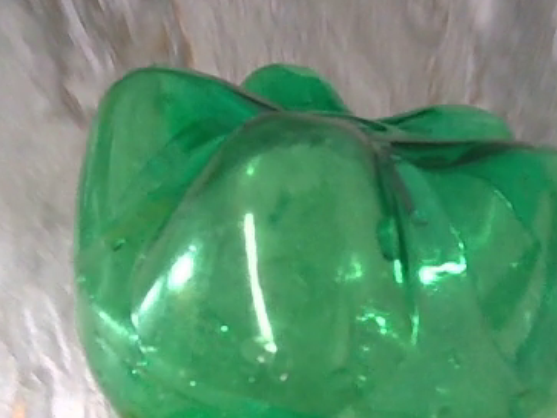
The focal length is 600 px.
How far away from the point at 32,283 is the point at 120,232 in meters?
0.204

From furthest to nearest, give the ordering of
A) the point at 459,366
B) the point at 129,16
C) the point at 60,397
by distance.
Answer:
the point at 129,16 > the point at 60,397 > the point at 459,366

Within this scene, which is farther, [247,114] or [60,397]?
[60,397]

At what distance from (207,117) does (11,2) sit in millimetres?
233

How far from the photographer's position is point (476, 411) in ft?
0.187

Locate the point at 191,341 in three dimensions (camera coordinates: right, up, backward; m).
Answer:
(-0.009, -0.013, -0.059)

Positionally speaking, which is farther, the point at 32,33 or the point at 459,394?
the point at 32,33

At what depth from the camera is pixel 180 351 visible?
0.195 feet

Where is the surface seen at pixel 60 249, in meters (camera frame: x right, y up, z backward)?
(-0.091, -0.017, -0.249)

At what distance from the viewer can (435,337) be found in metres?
0.056

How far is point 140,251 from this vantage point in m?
0.062

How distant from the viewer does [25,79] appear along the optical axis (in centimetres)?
25.5

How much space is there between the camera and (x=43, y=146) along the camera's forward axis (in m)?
0.253

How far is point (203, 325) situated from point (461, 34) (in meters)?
0.249

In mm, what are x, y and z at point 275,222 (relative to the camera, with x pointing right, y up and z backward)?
(0, -1, -57)

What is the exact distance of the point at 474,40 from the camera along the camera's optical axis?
274 millimetres

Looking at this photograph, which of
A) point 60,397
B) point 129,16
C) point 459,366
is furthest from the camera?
point 129,16

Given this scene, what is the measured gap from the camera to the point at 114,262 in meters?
0.063

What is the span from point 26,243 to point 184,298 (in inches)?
8.33

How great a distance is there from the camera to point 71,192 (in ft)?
0.826

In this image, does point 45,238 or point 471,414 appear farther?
point 45,238

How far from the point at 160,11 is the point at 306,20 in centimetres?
6.3
